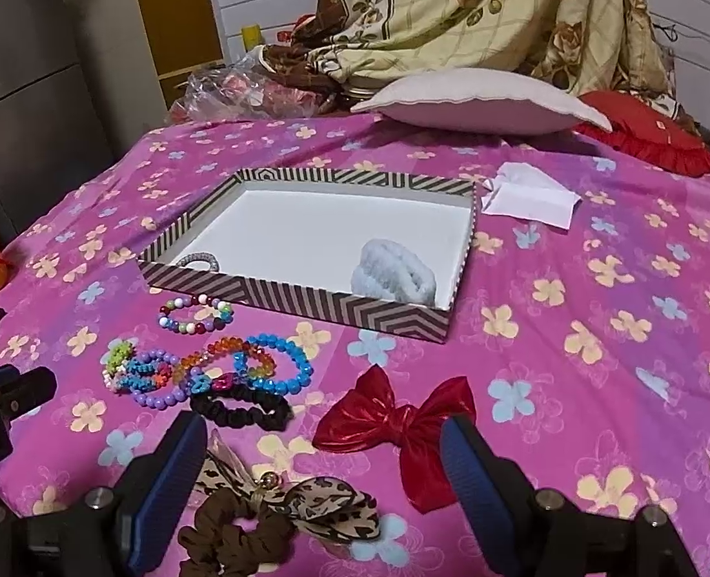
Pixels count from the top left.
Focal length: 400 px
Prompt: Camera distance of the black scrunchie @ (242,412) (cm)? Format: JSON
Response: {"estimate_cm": 26.2}

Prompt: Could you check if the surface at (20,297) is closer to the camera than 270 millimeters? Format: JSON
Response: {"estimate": false}

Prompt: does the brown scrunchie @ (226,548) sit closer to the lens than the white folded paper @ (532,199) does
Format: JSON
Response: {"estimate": true}

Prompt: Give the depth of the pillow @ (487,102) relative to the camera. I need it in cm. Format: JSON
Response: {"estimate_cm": 55.1}

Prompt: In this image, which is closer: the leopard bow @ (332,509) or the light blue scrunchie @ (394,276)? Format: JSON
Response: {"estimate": "leopard bow"}

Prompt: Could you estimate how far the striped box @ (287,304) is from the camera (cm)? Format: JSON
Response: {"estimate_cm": 34.0}

